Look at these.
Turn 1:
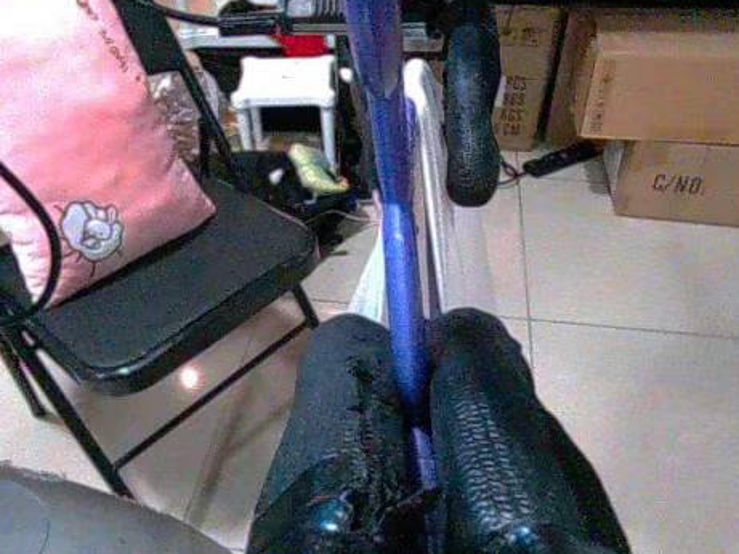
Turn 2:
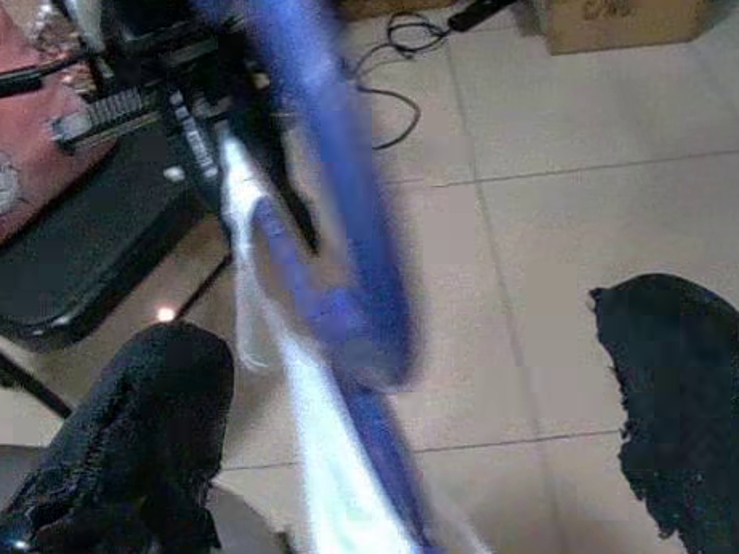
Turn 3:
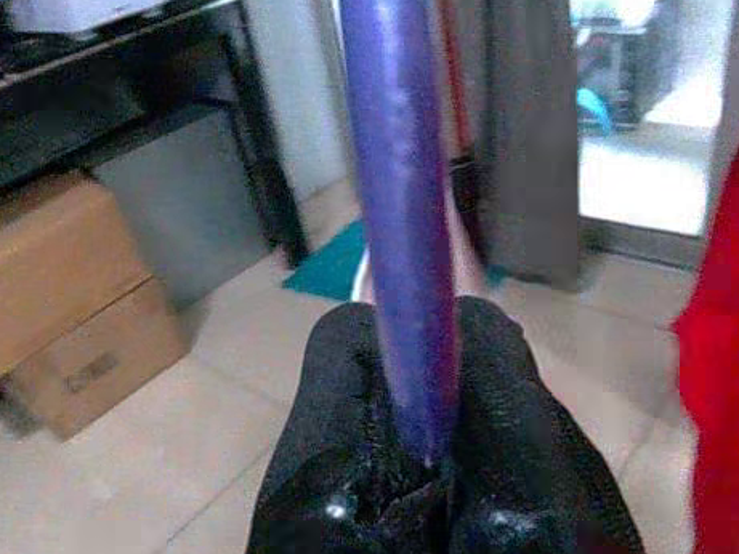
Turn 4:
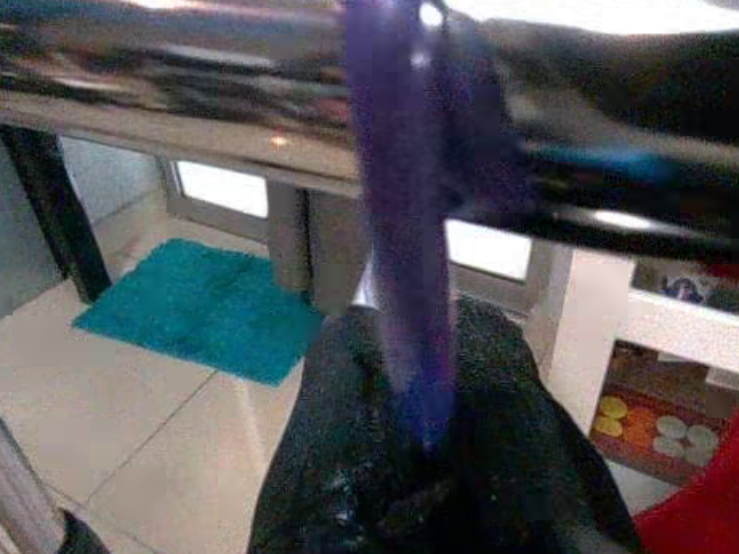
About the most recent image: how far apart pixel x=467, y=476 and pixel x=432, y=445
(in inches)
0.2 inches.
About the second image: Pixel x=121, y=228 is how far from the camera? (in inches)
31.4 inches.
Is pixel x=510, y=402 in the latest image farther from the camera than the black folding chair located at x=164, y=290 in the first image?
No.
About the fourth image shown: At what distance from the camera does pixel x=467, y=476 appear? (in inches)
2.4 inches.
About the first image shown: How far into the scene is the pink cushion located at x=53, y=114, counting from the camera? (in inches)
31.3 inches.
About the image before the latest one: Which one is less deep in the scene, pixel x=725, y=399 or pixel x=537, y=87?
Pixel x=725, y=399.
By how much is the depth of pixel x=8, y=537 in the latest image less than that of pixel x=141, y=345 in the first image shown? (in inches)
24.2 inches.
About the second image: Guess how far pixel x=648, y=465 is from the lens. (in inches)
3.4 inches.
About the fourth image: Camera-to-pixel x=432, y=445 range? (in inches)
2.5 inches.
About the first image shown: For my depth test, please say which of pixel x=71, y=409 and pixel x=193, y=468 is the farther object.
Pixel x=193, y=468.
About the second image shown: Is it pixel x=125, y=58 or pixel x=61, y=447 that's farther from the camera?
Pixel x=125, y=58.
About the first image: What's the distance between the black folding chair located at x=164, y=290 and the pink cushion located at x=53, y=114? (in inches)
10.1 inches.
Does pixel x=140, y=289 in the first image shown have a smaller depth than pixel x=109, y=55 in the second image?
No.
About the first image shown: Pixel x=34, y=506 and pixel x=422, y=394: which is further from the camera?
Pixel x=34, y=506.
